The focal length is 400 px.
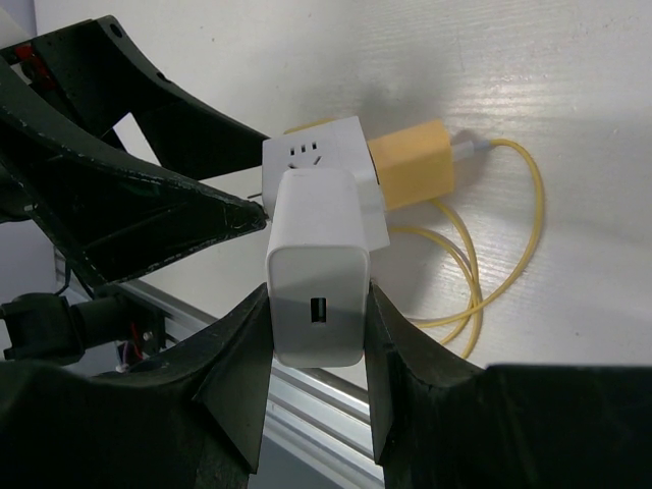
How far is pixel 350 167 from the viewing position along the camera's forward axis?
0.643 feet

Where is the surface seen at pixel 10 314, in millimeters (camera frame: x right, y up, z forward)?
(-362, -80, 443)

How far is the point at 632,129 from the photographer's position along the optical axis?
189 millimetres

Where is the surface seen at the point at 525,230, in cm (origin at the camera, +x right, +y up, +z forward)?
(10.8, 0.7, 22.6)

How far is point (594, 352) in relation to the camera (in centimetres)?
21.2

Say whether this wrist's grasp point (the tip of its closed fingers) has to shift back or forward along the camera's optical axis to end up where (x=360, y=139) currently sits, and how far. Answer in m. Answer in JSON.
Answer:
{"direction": "forward", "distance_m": 0.059}

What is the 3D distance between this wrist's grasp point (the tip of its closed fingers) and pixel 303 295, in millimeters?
25

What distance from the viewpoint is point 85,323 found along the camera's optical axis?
50.4 cm

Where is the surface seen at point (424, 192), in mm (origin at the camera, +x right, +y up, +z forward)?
(52, 29, 232)

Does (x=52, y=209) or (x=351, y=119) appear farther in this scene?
(x=351, y=119)

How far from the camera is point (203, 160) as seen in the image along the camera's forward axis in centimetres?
25.3

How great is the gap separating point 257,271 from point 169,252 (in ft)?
0.633

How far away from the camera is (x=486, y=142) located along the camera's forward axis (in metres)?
0.233

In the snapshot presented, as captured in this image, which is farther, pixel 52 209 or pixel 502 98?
pixel 502 98

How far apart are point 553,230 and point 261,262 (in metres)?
0.248

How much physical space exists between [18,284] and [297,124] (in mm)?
688

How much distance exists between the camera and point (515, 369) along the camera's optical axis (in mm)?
34

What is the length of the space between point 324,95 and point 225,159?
99 millimetres

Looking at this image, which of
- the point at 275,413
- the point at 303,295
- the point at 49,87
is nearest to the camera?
the point at 303,295

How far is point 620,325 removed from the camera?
203 millimetres

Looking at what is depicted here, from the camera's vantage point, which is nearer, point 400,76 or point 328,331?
point 328,331

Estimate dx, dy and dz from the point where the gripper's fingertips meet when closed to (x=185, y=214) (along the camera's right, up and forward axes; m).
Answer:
(-0.063, 0.031, 0.034)

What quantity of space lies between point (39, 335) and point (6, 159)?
398 mm

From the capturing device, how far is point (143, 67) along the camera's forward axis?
0.223 m

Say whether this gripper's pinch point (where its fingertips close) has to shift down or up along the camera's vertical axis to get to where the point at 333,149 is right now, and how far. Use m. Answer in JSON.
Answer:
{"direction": "up", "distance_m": 0.067}

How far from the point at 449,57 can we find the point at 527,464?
25.2 cm

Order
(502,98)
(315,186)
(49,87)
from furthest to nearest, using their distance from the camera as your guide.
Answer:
(502,98) > (49,87) > (315,186)
